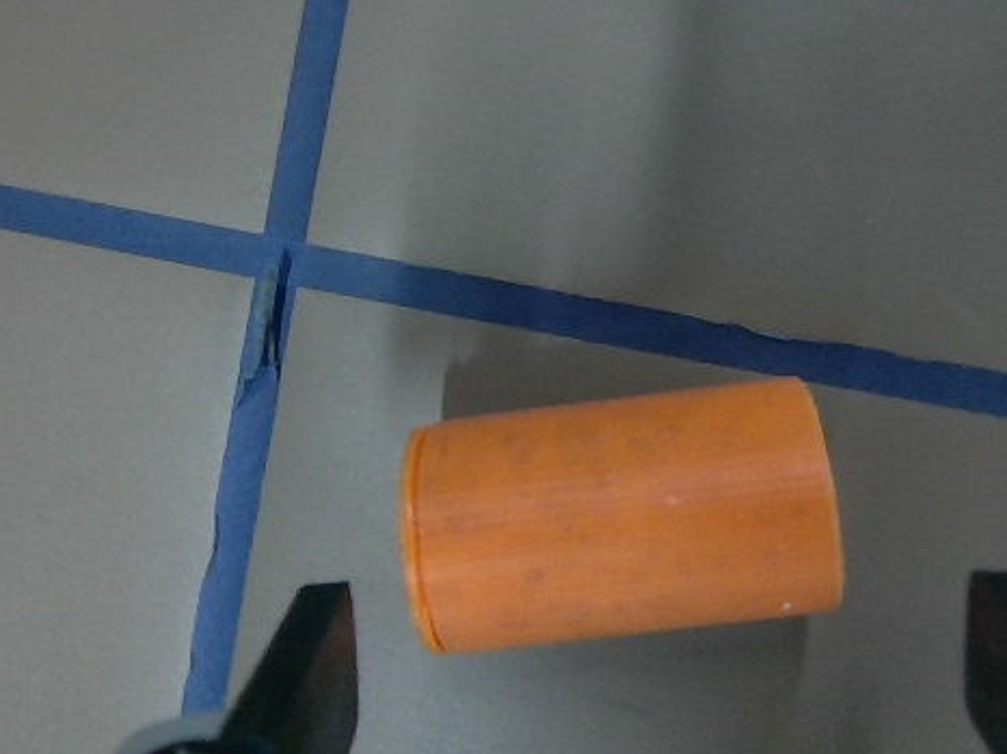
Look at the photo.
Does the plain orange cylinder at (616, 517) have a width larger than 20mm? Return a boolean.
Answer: True
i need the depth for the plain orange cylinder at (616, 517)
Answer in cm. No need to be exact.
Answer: 18cm.
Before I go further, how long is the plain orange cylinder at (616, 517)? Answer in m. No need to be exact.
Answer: 0.08m.
